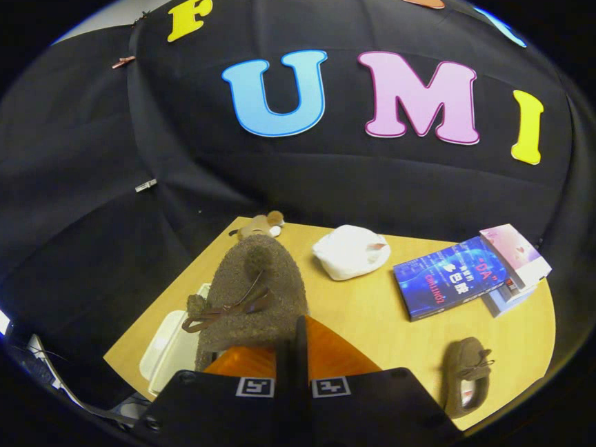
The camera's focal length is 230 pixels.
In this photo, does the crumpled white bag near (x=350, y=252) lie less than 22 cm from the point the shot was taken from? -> no
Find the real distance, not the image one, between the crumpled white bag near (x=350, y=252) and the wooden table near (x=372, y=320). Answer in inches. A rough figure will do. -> 7 in
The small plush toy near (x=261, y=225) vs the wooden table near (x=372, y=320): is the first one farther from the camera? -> yes
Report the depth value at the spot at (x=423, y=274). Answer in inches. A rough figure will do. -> 19 in
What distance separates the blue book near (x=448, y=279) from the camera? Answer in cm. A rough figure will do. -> 43 cm
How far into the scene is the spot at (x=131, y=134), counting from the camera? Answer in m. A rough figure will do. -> 0.72 m
